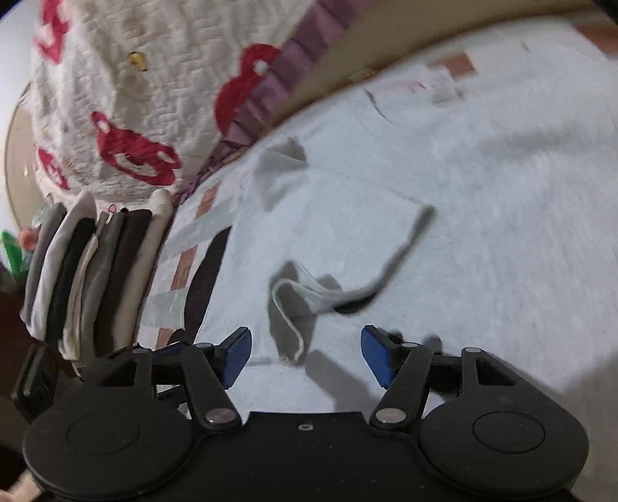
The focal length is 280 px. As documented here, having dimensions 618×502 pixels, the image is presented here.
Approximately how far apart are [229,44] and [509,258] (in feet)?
1.334

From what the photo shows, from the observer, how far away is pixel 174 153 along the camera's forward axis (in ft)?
1.726

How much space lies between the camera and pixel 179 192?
0.617 meters

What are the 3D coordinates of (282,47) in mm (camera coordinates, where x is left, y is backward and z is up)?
(27, -285, 280)

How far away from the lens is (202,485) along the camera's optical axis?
0.121 feet

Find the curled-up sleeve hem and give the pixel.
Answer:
(297,305)

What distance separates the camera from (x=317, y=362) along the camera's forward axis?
6.91 inches

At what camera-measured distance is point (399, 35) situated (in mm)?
224

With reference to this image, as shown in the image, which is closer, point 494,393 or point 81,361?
point 494,393

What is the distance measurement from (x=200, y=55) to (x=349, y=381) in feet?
1.484

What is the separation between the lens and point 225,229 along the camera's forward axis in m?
0.373

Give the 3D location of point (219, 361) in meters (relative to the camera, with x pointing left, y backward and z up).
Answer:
(0.030, -0.094, -0.033)

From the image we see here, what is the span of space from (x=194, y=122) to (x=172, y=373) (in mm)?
494

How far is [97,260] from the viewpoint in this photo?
45.9 centimetres

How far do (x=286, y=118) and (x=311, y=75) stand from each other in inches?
3.36

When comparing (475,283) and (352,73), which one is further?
(352,73)

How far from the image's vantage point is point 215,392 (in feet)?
0.217

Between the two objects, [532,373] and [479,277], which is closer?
[532,373]
